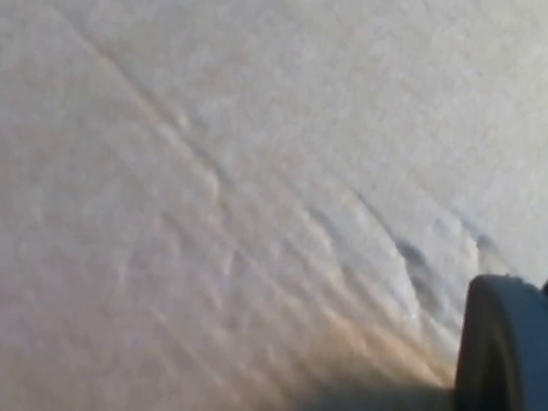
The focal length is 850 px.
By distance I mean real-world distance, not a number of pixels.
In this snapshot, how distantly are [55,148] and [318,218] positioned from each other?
1.40 inches

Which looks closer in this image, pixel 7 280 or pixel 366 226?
pixel 7 280

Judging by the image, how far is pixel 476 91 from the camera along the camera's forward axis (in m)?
0.135

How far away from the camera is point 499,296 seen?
10.9cm

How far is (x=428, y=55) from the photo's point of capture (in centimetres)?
13.5

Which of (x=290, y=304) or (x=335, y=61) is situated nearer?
(x=290, y=304)

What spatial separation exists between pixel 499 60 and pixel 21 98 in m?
0.078

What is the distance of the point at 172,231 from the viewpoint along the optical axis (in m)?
0.104

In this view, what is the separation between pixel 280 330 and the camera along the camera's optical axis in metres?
0.104

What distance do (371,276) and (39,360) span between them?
0.044 meters

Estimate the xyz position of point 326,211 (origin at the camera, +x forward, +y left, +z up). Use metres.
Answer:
(0.114, -0.007, -0.001)

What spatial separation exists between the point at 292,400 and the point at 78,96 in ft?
0.150

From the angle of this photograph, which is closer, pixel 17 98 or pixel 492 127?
pixel 17 98

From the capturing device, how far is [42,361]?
9.1cm

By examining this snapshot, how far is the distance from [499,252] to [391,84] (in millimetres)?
29

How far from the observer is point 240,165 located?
112 mm

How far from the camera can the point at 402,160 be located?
0.123 metres

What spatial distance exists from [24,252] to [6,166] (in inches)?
0.44

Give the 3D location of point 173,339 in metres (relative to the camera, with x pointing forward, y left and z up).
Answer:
(0.098, 0.012, -0.015)

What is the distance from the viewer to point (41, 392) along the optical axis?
89 millimetres

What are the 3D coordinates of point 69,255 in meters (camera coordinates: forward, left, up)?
(0.097, 0.024, -0.006)
